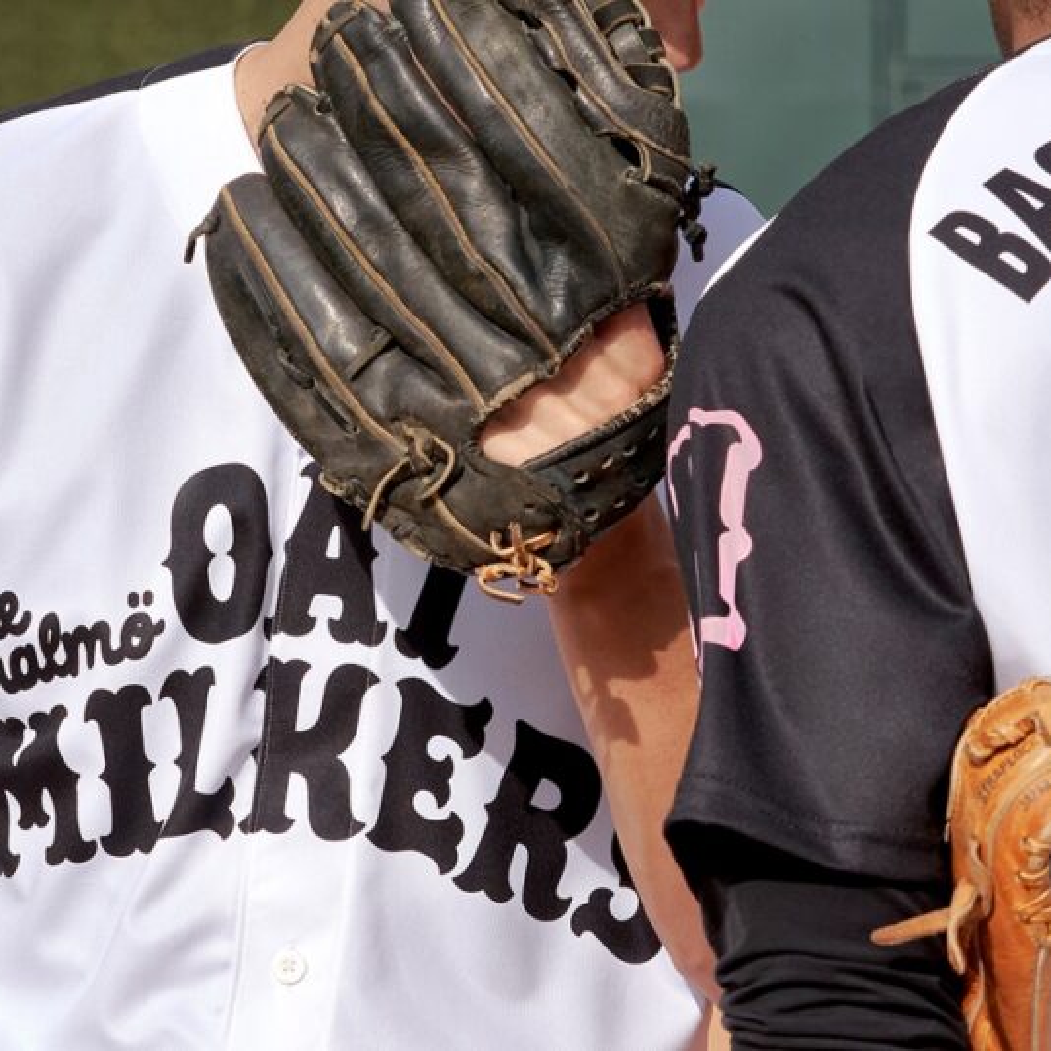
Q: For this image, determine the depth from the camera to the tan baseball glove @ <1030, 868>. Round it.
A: 185 centimetres.
